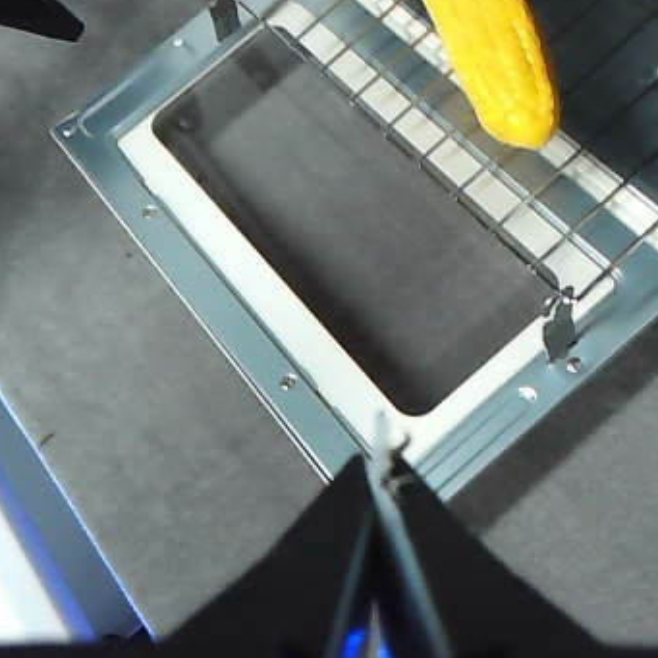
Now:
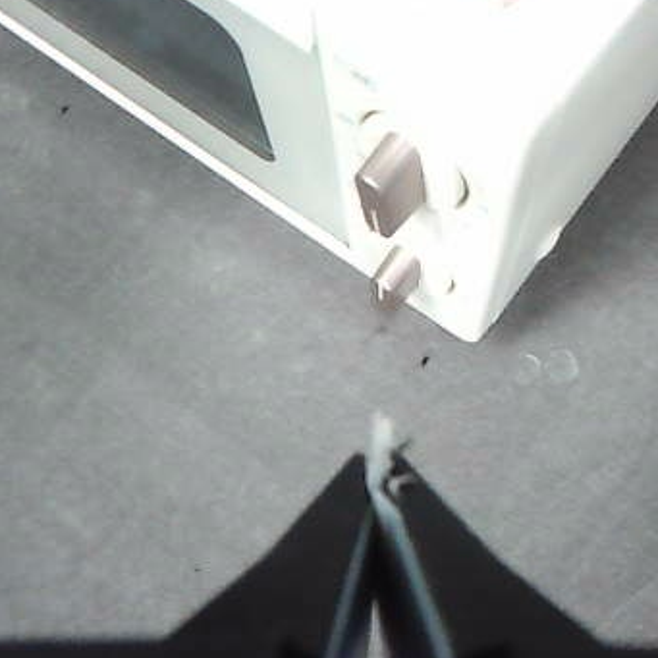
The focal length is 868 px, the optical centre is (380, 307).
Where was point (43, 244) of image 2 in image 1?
[384, 251]
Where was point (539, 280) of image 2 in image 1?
out of view
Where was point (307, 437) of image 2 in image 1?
[614, 476]
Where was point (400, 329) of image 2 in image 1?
out of view
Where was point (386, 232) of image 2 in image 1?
out of view
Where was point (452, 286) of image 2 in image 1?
out of view
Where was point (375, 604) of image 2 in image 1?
on the gripper
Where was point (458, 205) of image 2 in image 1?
out of view
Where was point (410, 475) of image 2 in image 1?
on the gripper
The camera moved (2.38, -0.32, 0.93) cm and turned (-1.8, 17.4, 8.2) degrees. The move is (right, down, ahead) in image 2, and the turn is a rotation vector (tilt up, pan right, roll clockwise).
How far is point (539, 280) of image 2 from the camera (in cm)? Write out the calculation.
Same point in image 1: out of view, so can't triangulate
Estimated depth: about 39.5 cm
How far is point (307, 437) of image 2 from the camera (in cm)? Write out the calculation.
Same point in image 1: (614, 476)
Lens distortion: small
Without the rotation = (614, 476) rotated by (1.8, -17.4, -8.2) degrees = (364, 427)
Disparity in x = 364 - 307 = 57 px
Pixels from centre = 364 - 380 = -16 px
Depth = (focal length * move right - pixels from centre * move ahead) / disparity = (868 * 2.38 - (-16) * 0.93) / 57 = (2065.84 - (-14.88)) / 57 = 2080.72 / 57 = 36.5 cm
